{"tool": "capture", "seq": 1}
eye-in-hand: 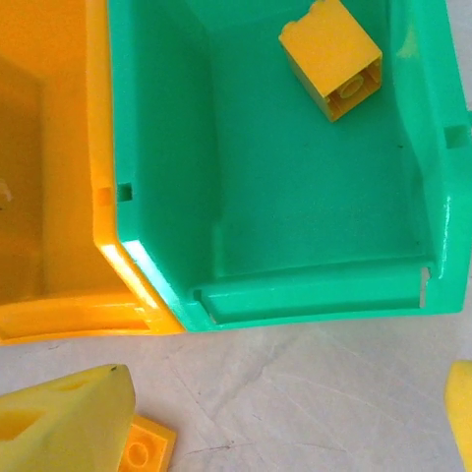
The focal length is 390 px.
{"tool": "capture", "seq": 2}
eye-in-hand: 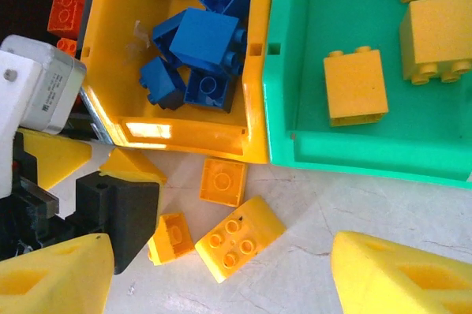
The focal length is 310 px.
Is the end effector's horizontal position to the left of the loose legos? yes
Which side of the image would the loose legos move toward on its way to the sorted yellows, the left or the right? right
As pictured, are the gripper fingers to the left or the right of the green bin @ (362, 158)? left
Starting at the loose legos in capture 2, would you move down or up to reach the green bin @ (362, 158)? up
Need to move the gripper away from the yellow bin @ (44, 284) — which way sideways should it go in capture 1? right
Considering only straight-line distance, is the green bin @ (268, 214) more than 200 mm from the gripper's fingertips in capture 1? no
